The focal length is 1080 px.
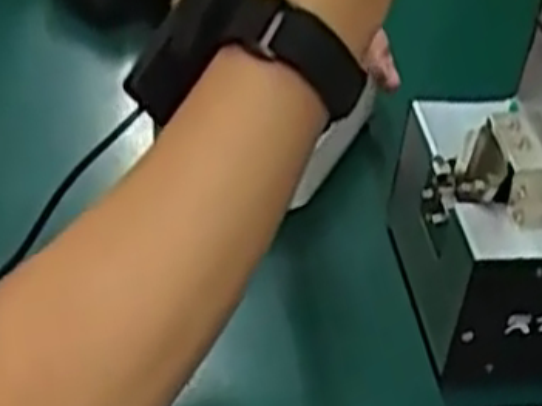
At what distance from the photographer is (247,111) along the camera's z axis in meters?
0.405

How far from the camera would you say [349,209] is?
62.6 centimetres

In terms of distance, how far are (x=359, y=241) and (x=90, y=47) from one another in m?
0.238

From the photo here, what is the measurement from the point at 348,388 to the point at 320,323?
0.149ft

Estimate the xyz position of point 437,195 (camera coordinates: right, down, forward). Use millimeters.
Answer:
(79, -4, 510)

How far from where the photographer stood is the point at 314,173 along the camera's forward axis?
609 mm

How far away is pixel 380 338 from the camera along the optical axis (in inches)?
22.46

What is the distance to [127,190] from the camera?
404 millimetres

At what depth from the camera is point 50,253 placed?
1.286ft

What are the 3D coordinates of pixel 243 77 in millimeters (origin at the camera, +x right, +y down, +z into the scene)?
(-10, -47, 417)

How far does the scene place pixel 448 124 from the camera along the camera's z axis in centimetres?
52.0

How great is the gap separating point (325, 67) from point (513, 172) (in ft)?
0.359

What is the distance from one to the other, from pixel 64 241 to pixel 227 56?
9.7cm

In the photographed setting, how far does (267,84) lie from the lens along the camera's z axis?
408 millimetres

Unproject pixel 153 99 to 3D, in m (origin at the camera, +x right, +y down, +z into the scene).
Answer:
(-0.047, -0.041, 0.443)

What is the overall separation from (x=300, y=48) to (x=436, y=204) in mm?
130

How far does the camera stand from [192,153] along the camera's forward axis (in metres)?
0.404

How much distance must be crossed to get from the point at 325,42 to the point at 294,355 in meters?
0.212
